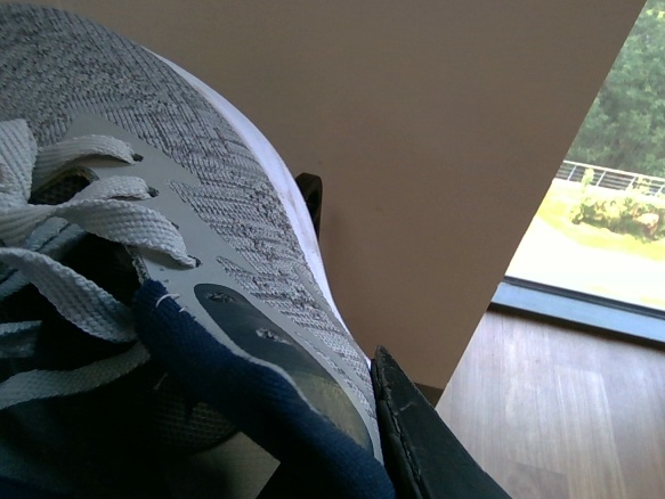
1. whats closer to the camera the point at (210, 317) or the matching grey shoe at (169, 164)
point at (210, 317)
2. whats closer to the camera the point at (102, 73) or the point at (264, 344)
point at (264, 344)
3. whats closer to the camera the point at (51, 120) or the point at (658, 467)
point at (51, 120)
